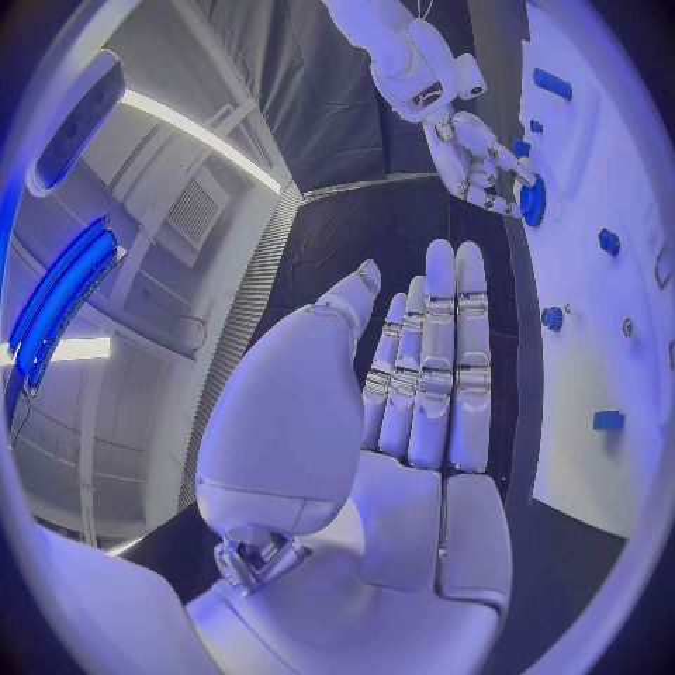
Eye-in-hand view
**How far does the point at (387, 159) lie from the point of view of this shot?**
From the lens, the point at (387, 159) is about 1.04 m away.

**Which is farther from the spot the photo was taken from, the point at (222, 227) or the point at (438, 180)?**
Depth comparison of the point at (222, 227) and the point at (438, 180): the farther is the point at (222, 227).

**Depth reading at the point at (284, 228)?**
In camera coordinates, the point at (284, 228) has a depth of 1.39 m.

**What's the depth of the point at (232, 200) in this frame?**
From the lens, the point at (232, 200) is about 1.94 m away.

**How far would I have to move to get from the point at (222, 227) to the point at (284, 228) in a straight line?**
Measured point to point, the point at (222, 227) and the point at (284, 228) are 1.09 m apart.

